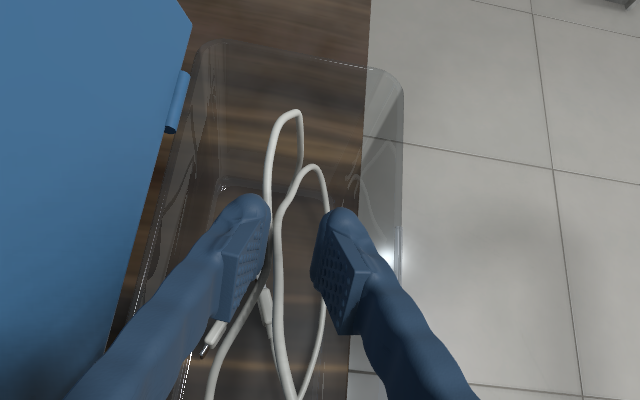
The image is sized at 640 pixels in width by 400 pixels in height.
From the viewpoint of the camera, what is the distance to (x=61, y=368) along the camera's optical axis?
0.11 meters

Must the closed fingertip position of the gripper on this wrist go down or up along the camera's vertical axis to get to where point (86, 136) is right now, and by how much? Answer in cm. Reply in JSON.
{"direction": "up", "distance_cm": 3.2}

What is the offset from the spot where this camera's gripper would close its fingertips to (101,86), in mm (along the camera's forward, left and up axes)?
(-48, 50, 47)

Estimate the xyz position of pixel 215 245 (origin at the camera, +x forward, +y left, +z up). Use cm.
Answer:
(13.7, 3.2, -1.4)

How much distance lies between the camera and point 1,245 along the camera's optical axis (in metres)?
0.10

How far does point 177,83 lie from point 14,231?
81 millimetres

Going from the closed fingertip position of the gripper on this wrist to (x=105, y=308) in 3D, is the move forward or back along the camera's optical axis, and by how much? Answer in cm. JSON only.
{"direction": "back", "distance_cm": 4.9}

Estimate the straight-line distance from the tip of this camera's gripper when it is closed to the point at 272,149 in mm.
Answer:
39

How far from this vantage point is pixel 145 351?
9.5 cm

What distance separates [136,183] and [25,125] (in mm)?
40

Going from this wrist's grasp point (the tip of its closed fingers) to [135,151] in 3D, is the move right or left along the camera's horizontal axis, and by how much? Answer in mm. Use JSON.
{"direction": "left", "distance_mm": 46}

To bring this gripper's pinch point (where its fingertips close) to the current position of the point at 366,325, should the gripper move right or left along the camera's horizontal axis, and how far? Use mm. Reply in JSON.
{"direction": "right", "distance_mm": 26}

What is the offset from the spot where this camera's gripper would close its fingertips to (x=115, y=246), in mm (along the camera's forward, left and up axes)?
(-44, 48, 1)

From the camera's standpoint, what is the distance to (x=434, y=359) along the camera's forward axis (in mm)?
109

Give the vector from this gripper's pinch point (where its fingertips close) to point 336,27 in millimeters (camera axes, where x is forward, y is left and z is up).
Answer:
(189, -25, 155)

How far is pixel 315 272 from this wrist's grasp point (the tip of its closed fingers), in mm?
16

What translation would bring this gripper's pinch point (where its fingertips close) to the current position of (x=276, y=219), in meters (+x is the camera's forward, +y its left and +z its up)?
(0.007, 0.006, 0.007)

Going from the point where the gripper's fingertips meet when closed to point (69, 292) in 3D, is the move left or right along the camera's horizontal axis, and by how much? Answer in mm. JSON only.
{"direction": "left", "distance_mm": 53}

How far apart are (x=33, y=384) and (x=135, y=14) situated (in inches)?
4.27

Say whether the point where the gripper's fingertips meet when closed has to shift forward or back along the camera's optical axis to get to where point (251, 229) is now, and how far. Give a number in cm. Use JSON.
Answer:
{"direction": "back", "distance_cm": 2.6}
